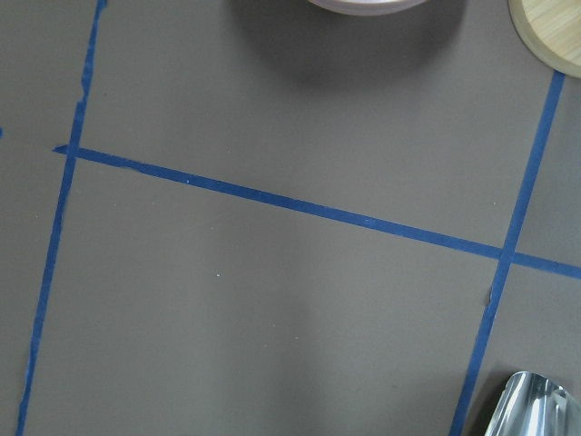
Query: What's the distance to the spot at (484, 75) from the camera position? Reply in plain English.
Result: The camera is 0.352 metres from the spot at (484, 75).
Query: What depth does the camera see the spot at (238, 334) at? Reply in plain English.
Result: Maybe 0.387 metres.
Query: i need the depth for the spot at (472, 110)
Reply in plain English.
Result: Its depth is about 0.355 metres.
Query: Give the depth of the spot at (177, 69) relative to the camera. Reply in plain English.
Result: Roughly 0.374 metres.
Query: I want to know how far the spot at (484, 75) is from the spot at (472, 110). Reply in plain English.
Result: roughly 0.030 metres
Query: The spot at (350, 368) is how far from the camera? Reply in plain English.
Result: Roughly 0.380 metres from the viewpoint.
